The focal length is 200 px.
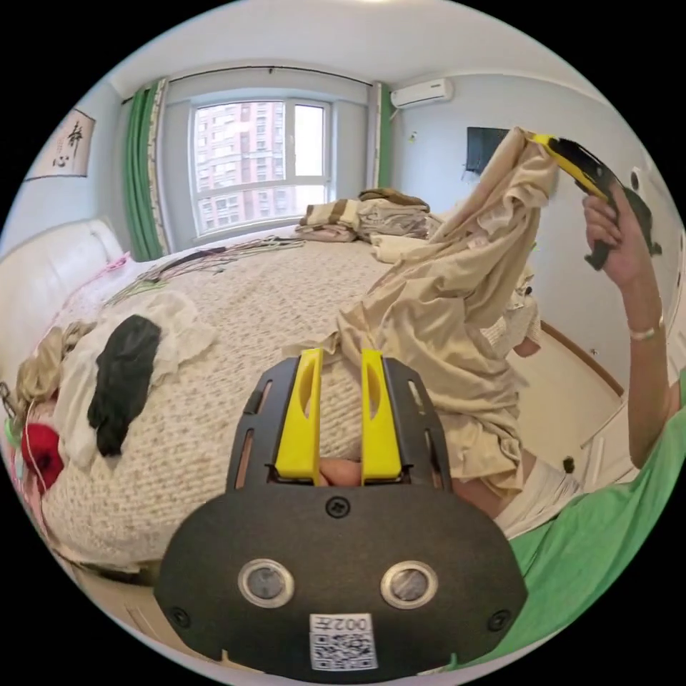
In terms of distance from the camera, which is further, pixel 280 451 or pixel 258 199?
pixel 258 199

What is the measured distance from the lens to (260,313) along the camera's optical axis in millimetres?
436

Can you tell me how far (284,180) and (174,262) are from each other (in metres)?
1.847

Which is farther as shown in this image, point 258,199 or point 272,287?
point 258,199

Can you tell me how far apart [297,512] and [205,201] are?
264.4cm

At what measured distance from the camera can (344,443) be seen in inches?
9.12

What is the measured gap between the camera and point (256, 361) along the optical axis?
313 mm

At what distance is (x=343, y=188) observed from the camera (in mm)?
2136

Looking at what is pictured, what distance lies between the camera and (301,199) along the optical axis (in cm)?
212.6

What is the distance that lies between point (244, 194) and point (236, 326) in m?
2.342

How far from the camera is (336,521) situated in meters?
0.042

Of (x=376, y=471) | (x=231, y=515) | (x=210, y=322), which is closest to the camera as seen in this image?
(x=231, y=515)

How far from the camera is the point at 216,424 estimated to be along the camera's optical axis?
0.225m

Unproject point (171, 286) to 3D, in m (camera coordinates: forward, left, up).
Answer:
(0.628, 0.742, 0.265)

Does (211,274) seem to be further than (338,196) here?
No

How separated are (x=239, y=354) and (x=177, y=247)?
7.222ft

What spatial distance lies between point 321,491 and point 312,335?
323mm

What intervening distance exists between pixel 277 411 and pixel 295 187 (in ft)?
9.386

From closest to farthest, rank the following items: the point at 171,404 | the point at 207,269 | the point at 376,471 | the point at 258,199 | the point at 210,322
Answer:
the point at 376,471
the point at 171,404
the point at 210,322
the point at 207,269
the point at 258,199

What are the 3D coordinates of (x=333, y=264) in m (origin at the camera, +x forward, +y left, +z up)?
(0.709, 0.054, 0.316)

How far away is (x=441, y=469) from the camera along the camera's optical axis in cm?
6.0

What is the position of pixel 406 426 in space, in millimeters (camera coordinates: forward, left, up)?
(75, -23, -30)

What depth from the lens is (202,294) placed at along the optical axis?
21.58 inches
